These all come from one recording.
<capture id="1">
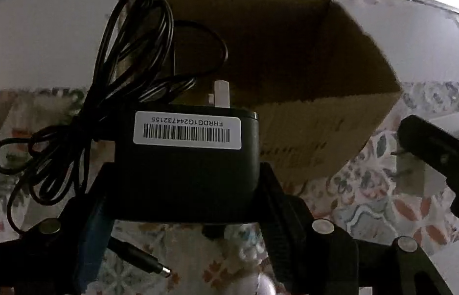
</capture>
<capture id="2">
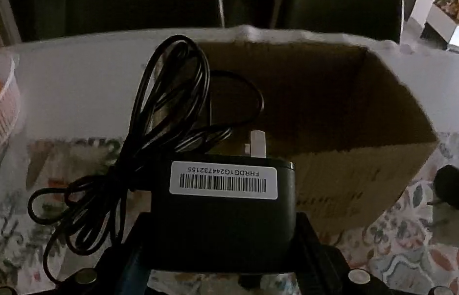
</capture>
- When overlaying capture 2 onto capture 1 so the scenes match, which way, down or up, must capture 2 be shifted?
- up
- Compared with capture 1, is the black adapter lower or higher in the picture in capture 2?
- lower
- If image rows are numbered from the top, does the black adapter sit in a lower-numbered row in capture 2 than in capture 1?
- no
